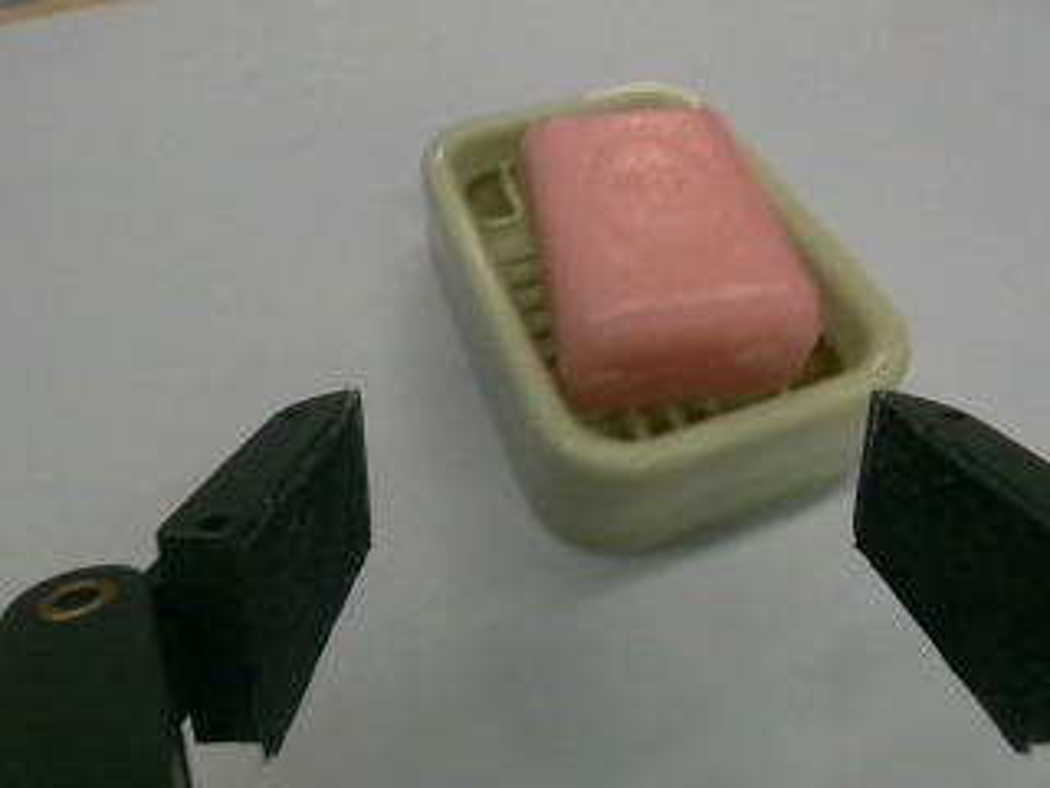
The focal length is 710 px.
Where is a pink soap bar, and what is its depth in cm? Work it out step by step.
Pixel: (664, 251)
Edges: (547, 277), (785, 230)
Size in pixels = √((785 - 547)² + (277 - 230)²) = 243 px
Real size ≈ 5.1 cm
Depth = focal length · real size / size in pixels = 710 · 5.1 / 243 = 14.9 cm
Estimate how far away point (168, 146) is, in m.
0.249
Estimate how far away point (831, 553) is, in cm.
15.3
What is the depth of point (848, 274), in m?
0.160
